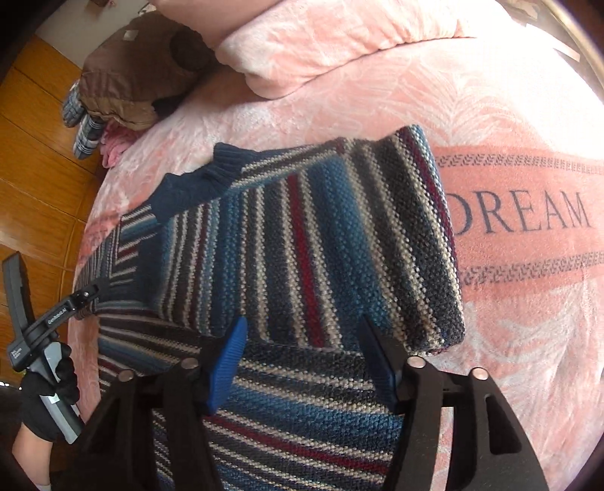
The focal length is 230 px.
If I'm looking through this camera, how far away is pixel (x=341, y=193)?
around 6.9 inches
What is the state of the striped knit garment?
Partly folded
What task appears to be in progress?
A striped knit sweater appears to be being folded with hand-held grippers.
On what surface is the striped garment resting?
It is resting on a bed covered with soft pink bedding.
